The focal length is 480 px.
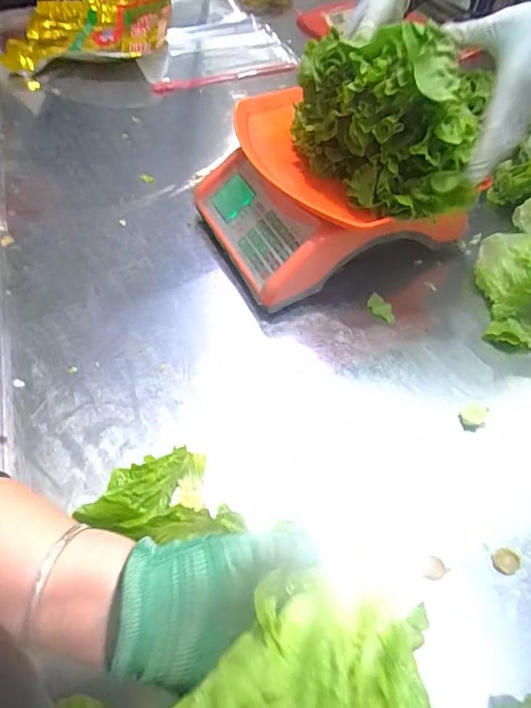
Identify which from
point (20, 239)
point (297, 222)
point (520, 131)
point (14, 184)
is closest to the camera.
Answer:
point (520, 131)

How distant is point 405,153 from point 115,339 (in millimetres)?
372

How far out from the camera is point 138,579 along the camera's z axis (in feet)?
0.808

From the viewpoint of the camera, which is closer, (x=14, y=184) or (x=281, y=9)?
(x=14, y=184)

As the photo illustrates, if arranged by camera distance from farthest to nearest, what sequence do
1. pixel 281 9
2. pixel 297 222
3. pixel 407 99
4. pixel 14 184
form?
pixel 281 9 > pixel 14 184 > pixel 297 222 > pixel 407 99

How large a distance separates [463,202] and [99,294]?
0.438m

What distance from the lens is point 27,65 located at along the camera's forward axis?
37.98 inches

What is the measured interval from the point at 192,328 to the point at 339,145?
0.259 m

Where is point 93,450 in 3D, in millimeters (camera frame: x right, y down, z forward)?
(-169, 94, 473)

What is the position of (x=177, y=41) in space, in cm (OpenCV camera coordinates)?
(-19.7, -69.9, 107.7)

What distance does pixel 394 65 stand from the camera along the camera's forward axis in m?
0.416

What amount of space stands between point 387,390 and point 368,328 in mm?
87

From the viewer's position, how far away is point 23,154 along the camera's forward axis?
2.657ft

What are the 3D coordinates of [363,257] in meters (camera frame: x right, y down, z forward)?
(0.133, -0.132, 0.657)

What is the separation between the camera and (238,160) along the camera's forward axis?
2.119ft

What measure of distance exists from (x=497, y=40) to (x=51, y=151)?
2.247ft

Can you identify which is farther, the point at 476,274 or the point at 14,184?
the point at 14,184

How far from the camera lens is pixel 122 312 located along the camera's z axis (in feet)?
1.952

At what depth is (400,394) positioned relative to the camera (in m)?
0.520

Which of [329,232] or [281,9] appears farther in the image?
[281,9]

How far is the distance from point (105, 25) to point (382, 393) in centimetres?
113.3

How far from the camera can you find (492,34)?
46.3 centimetres

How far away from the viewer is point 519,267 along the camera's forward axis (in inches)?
22.46
